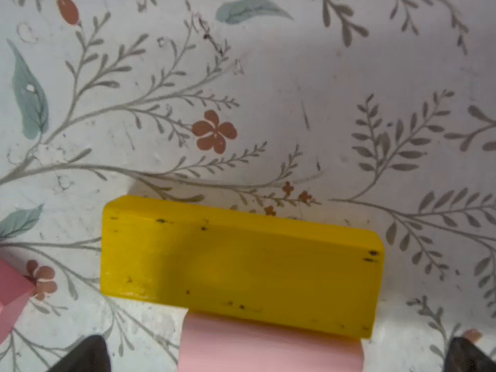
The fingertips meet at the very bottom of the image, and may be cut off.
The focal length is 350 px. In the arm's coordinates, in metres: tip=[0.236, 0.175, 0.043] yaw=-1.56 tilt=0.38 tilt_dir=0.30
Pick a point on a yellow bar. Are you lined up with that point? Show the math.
Yellow bar: at (235, 263)
Where the gripper would land: (286, 325)
Error right in the image ≈ -0.016 m
Error up in the image ≈ 0.019 m
Image right, in the arm's axes = (cos(yaw), sin(yaw)) = (cos(-1.56), sin(-1.56)) = (0.011, -1.000)
Image up, in the arm's axes = (-sin(yaw), cos(yaw)) = (1.000, 0.011)
Move = error right × image right + error up × image up = -0.016 × (0.011, -1.000) + 0.019 × (1.000, 0.011) = (0.019, 0.016) m
Target = tip + move = (0.236, 0.175) + (0.019, 0.016) = (0.255, 0.191) m
Length of the move = √(0.019² + 0.016²) = 0.025 m
Lined up (within 0.02 m)? 0.025 ≥ 0.02, so no
